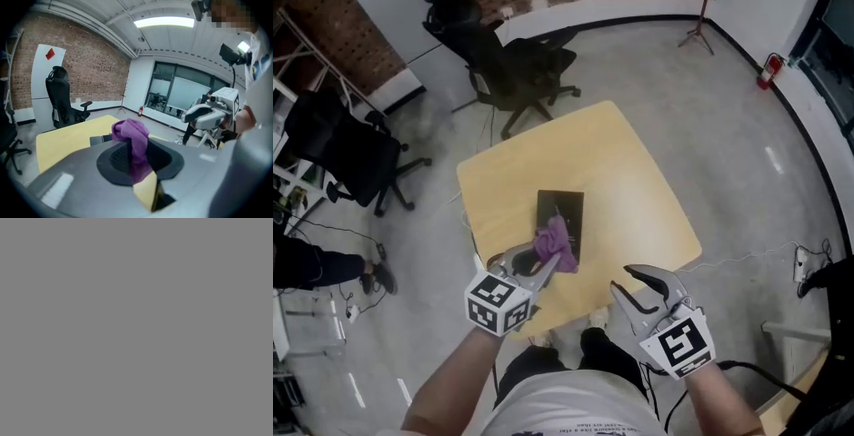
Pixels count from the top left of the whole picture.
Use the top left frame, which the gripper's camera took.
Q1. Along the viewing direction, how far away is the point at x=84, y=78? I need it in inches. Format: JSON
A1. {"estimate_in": 55.4}

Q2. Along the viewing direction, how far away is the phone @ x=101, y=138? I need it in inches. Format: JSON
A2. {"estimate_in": 7.8}

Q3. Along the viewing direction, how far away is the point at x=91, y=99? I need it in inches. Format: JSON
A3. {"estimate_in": 72.7}

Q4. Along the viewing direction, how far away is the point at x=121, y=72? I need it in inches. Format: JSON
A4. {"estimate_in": 97.8}

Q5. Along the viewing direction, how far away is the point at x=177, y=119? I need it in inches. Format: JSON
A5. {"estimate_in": 89.3}

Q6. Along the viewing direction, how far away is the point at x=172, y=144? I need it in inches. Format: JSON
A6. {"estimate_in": 2.8}

